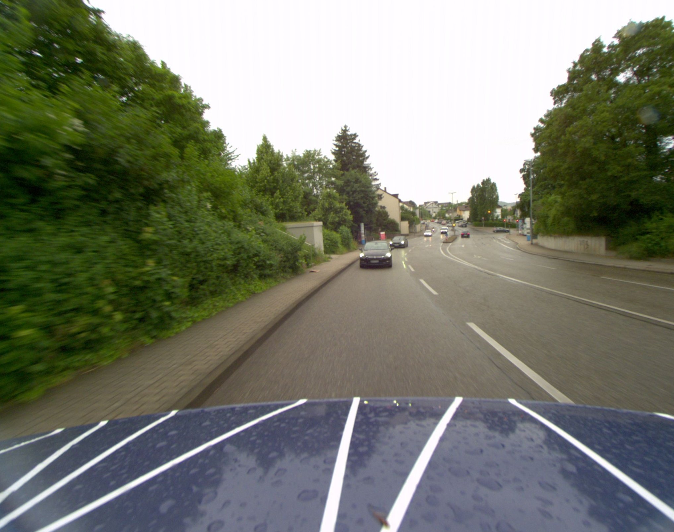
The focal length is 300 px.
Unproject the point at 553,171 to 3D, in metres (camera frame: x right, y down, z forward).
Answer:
(13.54, -5.90, 17.62)

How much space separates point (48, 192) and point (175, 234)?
220cm

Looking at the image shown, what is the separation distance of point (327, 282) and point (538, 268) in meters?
11.3

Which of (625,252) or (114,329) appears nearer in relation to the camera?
(114,329)

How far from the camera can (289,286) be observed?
425 inches

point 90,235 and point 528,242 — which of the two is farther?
point 528,242

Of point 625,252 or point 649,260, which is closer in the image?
point 649,260

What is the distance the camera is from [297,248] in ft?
43.1

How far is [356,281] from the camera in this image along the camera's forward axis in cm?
1251

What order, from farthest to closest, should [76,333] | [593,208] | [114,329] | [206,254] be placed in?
[593,208], [206,254], [114,329], [76,333]

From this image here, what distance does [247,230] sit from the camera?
1046cm

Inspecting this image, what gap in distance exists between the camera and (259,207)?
1458cm

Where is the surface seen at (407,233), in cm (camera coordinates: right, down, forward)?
(1871, -851, 7782)

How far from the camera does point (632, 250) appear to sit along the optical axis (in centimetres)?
1492

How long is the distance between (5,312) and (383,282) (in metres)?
10.2

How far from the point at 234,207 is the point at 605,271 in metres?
16.5

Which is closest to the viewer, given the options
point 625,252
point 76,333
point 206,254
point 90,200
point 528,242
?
point 76,333

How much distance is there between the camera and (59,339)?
3644 mm

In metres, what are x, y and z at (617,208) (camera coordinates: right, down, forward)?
(17.14, -3.52, 17.07)

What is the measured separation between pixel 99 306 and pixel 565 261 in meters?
23.1

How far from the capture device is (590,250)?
1982 cm

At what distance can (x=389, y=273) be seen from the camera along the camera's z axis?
1472cm

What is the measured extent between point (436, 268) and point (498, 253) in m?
14.3
